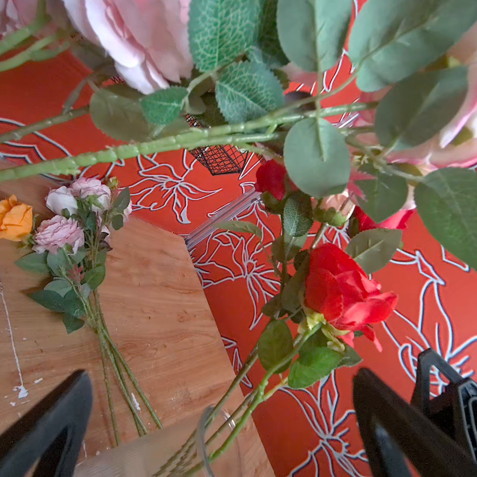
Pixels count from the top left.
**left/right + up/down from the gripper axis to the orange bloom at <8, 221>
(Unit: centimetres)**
28.9 centimetres to the left, 6.8 centimetres down

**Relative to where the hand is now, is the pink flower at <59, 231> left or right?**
left

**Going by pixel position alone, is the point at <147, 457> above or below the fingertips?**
below

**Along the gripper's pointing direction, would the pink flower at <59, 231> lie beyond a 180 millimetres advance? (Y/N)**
Y

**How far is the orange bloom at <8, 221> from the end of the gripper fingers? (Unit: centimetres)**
40.7 centimetres

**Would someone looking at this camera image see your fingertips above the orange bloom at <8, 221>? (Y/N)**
N

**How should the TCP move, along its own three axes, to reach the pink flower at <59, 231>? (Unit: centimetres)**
23.8 centimetres to the left, 9.4 centimetres down, 29.9 centimetres forward

